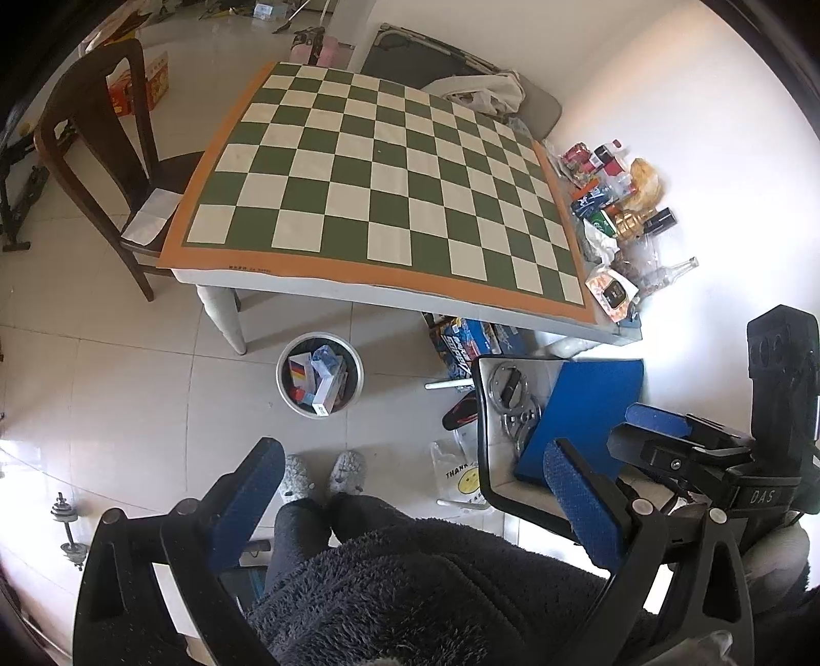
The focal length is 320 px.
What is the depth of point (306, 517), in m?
0.726
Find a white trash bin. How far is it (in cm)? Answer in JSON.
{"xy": [308, 413], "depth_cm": 81.9}
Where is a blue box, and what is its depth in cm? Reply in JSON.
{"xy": [472, 341], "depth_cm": 110.5}
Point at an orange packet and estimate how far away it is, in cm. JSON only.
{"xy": [613, 292], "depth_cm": 67.4}
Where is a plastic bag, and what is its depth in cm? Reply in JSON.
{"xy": [459, 477], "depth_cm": 113.4}
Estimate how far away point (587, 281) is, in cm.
70.1
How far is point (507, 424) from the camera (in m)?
0.852
